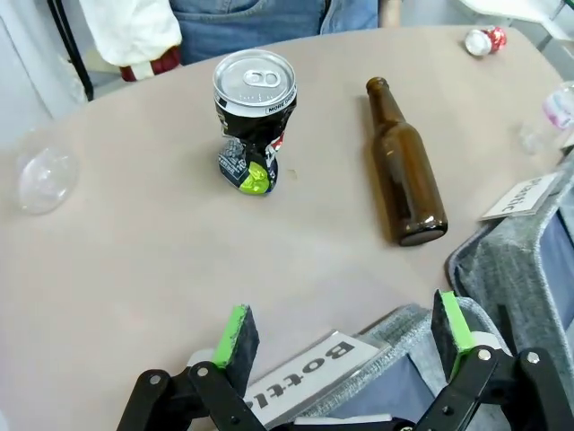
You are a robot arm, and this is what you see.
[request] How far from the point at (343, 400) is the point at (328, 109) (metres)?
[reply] 0.304 metres.
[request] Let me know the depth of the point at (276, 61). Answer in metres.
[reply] 0.205 metres.
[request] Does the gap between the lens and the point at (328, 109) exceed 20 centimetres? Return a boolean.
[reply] True
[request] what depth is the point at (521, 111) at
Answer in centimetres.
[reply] 44.7 centimetres.
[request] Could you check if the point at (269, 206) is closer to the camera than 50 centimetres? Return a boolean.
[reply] True
